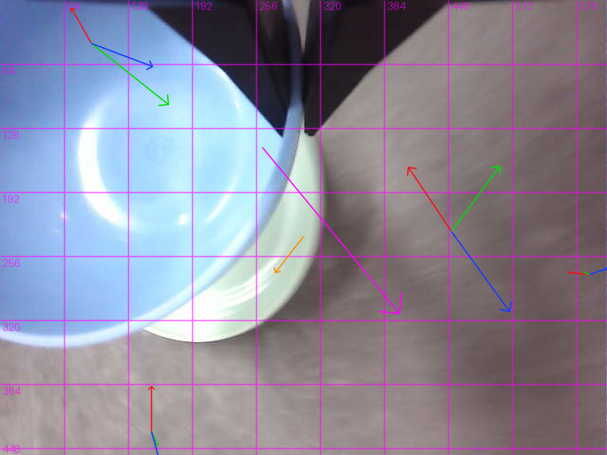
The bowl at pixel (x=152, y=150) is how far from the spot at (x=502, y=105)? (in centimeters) About 18.7 centimetres.
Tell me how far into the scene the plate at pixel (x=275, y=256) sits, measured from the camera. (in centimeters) About 28.8 centimetres.
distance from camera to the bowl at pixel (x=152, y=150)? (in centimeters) About 16.5 centimetres.
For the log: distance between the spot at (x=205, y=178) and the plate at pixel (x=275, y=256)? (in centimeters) About 13.6 centimetres.
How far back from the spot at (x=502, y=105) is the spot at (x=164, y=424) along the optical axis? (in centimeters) About 11.9 centimetres.
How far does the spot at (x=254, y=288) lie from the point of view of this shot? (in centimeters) About 29.4 centimetres.
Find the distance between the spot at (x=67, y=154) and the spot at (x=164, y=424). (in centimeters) About 27.1 centimetres.
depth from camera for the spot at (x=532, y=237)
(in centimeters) About 24.5 centimetres.
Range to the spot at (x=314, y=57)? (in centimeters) About 9.2 centimetres.
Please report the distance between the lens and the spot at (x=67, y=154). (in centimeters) About 16.5 centimetres.
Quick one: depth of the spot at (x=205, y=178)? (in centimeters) About 15.9 centimetres.
